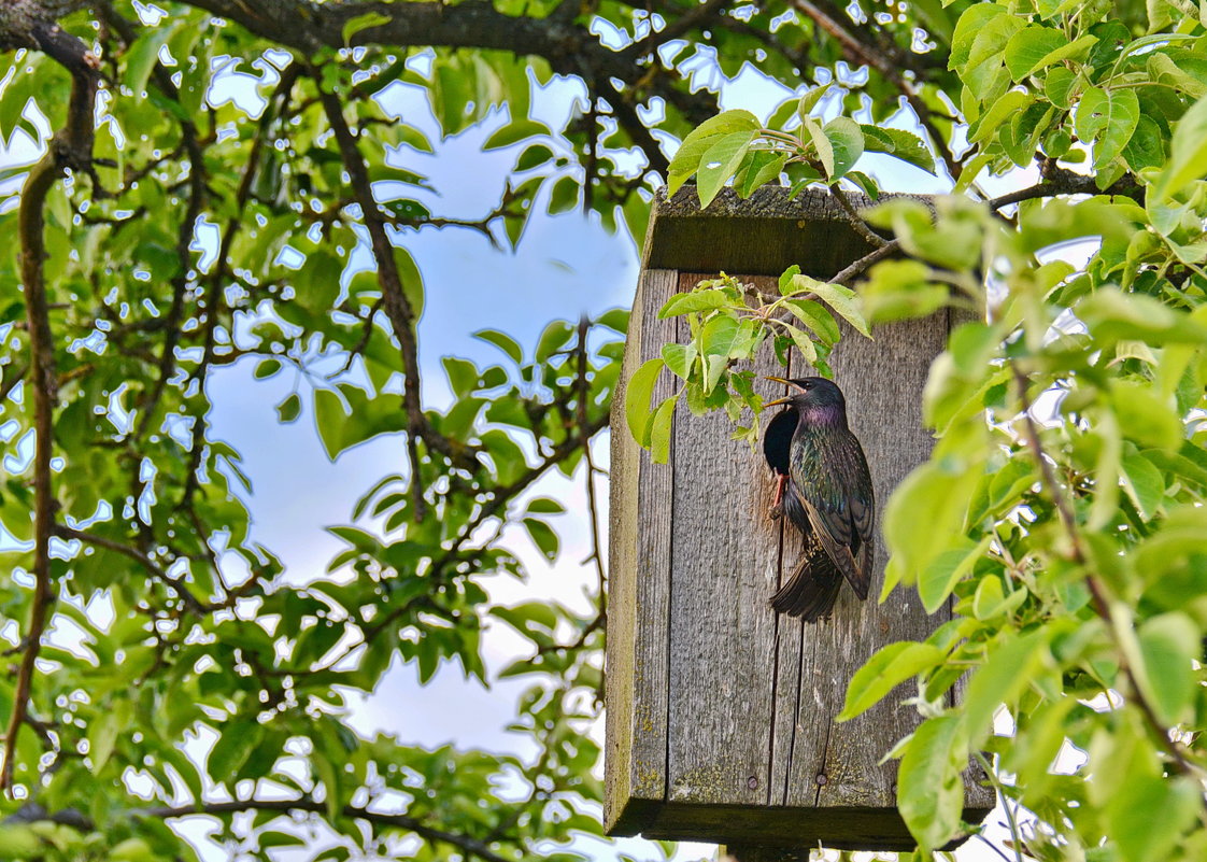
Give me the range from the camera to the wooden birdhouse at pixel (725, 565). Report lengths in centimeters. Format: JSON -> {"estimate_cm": 150.0}
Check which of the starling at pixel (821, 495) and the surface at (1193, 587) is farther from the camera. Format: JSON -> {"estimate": "starling at pixel (821, 495)"}
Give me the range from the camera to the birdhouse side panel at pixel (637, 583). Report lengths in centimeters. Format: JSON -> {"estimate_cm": 148.6}
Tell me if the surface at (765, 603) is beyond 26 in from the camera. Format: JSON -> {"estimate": true}
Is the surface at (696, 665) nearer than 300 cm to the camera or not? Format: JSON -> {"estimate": true}
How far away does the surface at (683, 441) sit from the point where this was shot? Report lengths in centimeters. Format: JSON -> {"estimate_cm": 152.4}
